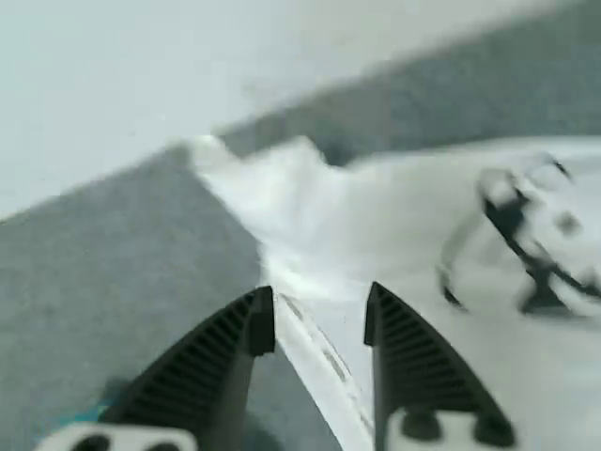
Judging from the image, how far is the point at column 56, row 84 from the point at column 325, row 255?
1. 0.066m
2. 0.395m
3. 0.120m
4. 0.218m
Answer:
4.
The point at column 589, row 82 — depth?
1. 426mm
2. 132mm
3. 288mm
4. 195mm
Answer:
3.
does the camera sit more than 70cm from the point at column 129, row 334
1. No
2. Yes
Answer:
1.
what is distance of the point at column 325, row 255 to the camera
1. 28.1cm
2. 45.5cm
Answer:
1.
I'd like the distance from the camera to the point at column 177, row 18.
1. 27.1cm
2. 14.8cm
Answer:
1.
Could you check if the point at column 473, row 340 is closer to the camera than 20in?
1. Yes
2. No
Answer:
1.
